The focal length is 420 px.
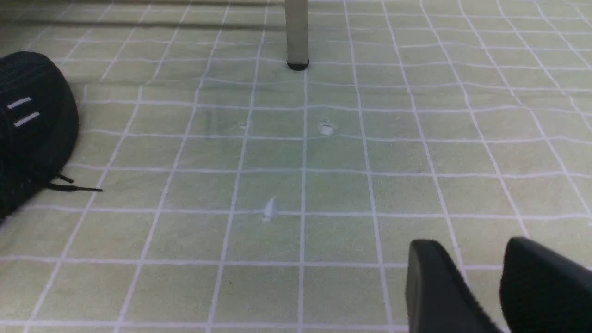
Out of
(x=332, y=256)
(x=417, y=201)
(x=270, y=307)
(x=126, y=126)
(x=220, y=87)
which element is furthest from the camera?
(x=220, y=87)

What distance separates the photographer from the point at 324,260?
0.921 ft

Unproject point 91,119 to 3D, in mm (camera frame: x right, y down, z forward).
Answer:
(-204, -53, 405)

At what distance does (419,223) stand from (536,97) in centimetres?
22.1

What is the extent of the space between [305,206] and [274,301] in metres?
0.081

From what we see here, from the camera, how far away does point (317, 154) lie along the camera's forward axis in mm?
359

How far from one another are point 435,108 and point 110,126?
1.017 ft

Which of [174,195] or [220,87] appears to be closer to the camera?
[174,195]

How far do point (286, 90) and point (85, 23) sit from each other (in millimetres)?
333

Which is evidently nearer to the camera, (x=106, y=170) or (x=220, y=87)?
(x=106, y=170)

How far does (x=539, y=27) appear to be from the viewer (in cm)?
52.9

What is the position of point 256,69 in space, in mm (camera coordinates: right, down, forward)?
(-54, -116, 467)

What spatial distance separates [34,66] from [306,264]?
296mm

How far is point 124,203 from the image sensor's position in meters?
0.323

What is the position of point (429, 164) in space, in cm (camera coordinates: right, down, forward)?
(10.3, -0.8, 34.9)

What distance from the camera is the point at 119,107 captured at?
16.43 inches

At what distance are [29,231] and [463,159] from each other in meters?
0.340

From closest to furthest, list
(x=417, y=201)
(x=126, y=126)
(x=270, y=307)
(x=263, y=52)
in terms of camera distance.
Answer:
(x=270, y=307)
(x=417, y=201)
(x=126, y=126)
(x=263, y=52)

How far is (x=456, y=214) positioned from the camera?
1.015 ft

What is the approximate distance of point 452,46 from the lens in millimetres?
499

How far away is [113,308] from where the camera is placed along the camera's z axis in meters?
0.258

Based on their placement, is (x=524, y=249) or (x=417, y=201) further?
(x=417, y=201)

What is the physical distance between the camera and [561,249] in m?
0.289
